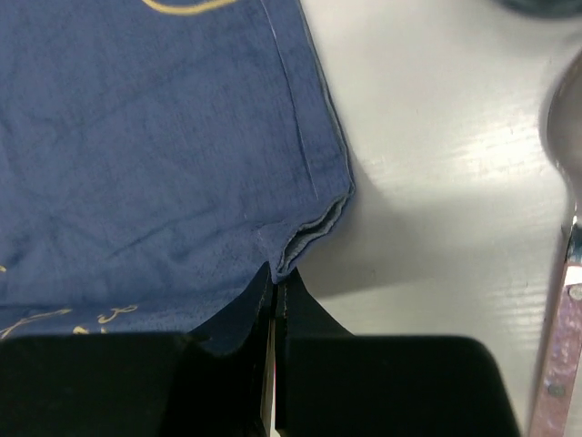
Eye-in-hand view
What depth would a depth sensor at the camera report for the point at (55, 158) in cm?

30 cm.

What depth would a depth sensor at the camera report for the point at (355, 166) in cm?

20 cm.

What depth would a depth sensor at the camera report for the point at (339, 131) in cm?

20 cm.

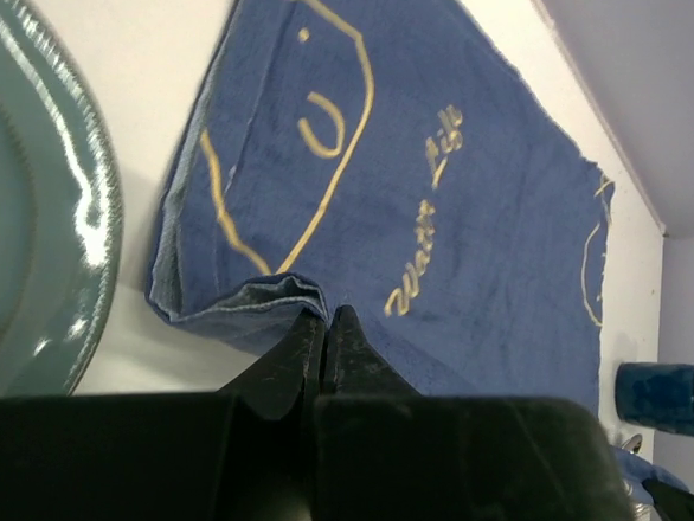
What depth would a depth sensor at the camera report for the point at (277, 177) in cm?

24 cm.

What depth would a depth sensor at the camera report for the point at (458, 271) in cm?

35 cm.

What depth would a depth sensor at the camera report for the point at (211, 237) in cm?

21 cm.

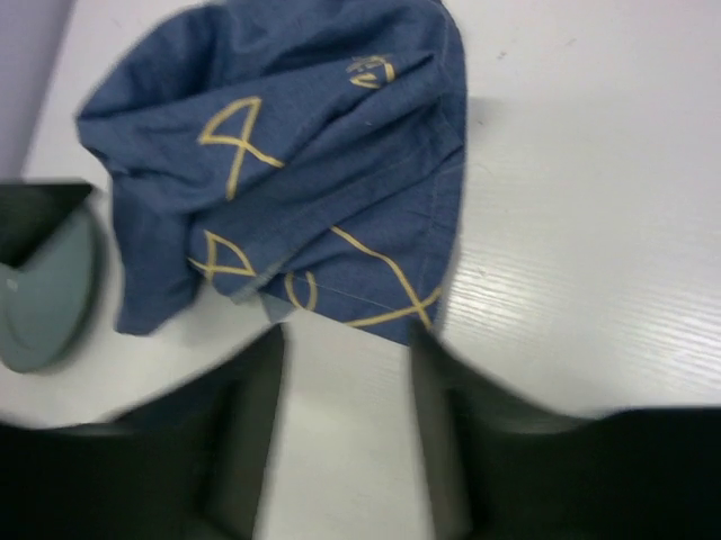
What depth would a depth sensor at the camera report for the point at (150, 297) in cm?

35 cm.

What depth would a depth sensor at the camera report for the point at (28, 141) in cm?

64 cm.

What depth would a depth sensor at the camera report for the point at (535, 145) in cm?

28 cm.

